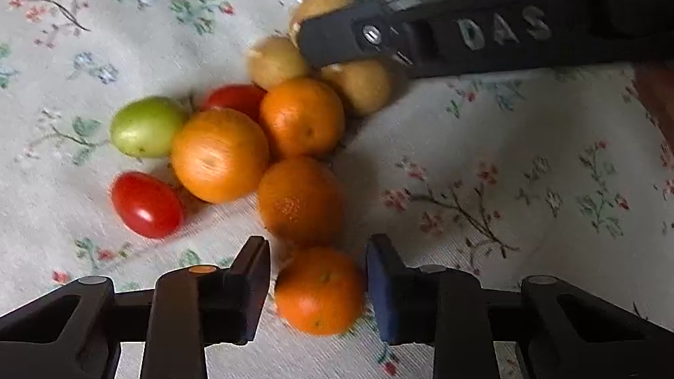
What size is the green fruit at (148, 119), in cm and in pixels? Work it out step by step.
Real span ≈ 2.6 cm
Edges: (130, 156), (161, 96)
Apparent span = √((161 - 130)² + (156 - 96)²) = 68 px
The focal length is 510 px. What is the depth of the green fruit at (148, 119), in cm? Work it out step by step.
Depth = focal length × real span / apparent span = 510 × 2.6 / 68 = 19.5 cm
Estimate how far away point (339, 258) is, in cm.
16.3
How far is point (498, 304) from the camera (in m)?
0.094
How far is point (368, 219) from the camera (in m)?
0.193
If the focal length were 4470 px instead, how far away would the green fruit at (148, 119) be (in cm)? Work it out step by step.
Depth = focal length × real span / apparent span = 4470 × 2.6 / 68 = 170.9 cm
